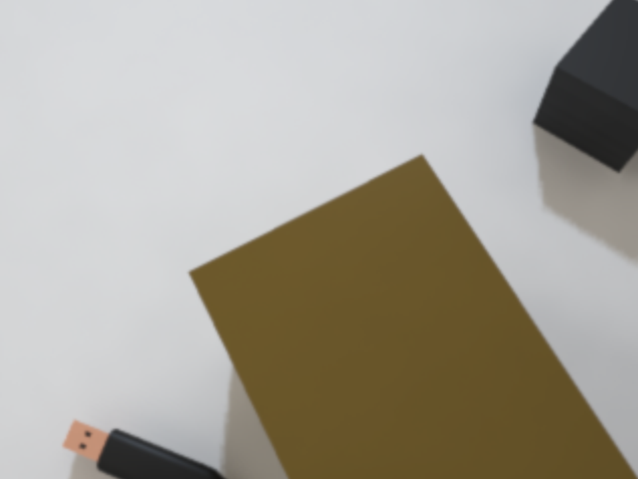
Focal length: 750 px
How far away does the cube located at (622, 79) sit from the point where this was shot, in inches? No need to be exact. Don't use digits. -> eight inches
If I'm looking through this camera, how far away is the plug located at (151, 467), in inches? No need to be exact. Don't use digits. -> seven inches
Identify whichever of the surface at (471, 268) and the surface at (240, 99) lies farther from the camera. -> the surface at (240, 99)
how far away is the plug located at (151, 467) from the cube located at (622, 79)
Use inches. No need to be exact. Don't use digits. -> six inches
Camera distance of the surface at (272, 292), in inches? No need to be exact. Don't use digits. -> six inches
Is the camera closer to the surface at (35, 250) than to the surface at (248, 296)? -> no
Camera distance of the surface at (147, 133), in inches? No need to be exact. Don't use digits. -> nine inches
